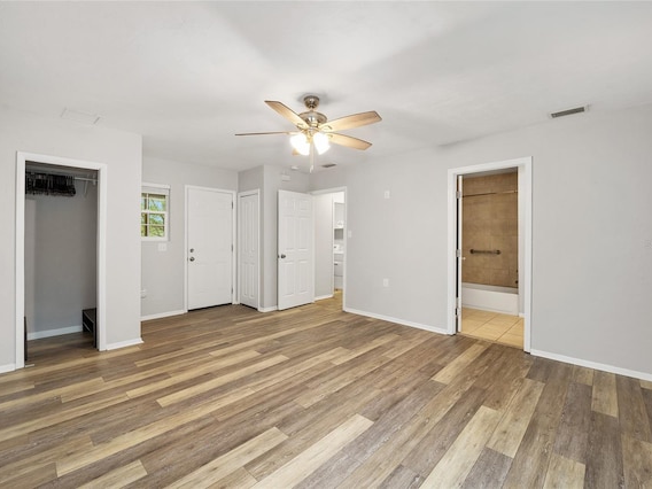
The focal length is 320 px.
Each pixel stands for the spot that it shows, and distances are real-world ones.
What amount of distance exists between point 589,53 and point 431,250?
2596 mm

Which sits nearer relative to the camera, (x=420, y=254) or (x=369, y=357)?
(x=369, y=357)

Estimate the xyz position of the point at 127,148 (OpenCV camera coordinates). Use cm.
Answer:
(-228, -110, 361)

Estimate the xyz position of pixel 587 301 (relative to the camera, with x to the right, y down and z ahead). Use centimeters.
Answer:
(259, 56, 322)

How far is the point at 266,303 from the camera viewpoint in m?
5.36

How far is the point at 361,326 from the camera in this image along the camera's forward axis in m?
4.53

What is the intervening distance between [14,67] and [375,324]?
14.9 feet

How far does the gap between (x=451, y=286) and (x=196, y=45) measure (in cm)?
372

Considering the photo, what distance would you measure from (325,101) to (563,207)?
2646mm

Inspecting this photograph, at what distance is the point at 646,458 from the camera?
1.90 m

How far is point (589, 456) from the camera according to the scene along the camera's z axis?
1911 millimetres

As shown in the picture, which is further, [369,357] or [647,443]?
[369,357]

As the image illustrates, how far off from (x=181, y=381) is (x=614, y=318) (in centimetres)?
404

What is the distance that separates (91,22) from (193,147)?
2.53 m

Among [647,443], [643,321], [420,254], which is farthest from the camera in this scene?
[420,254]

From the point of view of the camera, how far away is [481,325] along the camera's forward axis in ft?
15.3

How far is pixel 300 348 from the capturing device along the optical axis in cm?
362

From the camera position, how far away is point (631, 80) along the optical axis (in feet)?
8.24

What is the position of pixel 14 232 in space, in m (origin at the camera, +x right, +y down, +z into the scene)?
(-2.98, -0.11, 2.97)

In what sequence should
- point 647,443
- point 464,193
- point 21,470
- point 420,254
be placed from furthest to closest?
point 464,193
point 420,254
point 647,443
point 21,470

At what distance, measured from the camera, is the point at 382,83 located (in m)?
2.53

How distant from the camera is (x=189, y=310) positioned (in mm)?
5324
